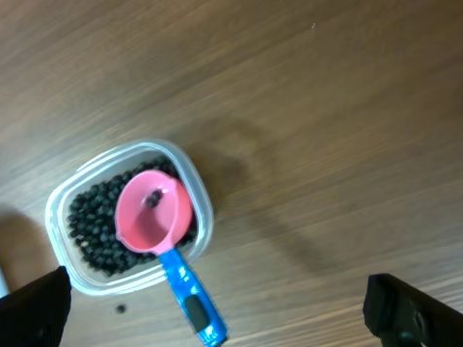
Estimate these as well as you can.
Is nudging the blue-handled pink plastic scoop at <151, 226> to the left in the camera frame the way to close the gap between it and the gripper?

no

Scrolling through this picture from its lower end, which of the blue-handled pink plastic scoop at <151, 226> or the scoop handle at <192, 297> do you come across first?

the scoop handle

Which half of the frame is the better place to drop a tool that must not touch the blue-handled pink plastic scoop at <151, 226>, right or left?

right

